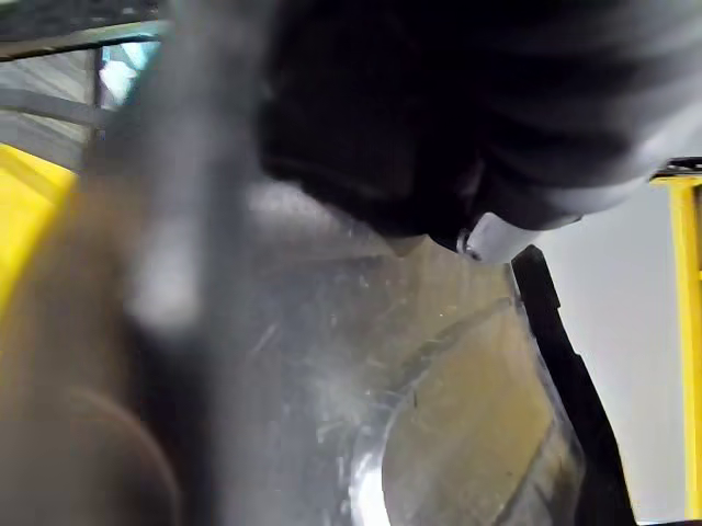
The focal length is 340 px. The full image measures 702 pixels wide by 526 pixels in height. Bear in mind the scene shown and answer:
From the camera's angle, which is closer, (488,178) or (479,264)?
(488,178)

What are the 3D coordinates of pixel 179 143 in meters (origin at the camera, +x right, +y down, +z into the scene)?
(-0.041, -0.032, 0.078)

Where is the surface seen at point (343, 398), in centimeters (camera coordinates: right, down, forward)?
(-0.3, 2.9, 8.4)

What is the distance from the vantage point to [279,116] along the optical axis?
0.247 feet

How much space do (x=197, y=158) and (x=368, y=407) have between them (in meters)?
0.073

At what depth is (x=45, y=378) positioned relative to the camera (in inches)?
2.41

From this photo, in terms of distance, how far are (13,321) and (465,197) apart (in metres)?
0.096

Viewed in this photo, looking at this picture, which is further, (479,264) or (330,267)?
(479,264)

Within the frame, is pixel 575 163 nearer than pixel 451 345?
Yes

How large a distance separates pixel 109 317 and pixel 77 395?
0.015 metres

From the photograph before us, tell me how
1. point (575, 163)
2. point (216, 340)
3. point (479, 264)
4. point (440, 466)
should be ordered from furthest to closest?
1. point (479, 264)
2. point (440, 466)
3. point (216, 340)
4. point (575, 163)

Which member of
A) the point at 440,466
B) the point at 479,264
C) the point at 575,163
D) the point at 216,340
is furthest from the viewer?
the point at 479,264

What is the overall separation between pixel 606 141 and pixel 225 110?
7.3 centimetres

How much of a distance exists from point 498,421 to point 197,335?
0.099m

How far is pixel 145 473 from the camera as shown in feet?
0.187

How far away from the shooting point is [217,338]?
7.3cm

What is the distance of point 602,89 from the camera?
4.4 cm

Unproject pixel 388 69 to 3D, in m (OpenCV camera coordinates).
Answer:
(0.006, -0.042, 0.067)

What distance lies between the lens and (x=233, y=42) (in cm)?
7.0

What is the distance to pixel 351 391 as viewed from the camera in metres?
0.086

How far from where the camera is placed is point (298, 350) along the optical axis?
82mm

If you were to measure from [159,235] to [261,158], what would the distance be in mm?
28

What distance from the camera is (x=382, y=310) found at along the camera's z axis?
98 millimetres
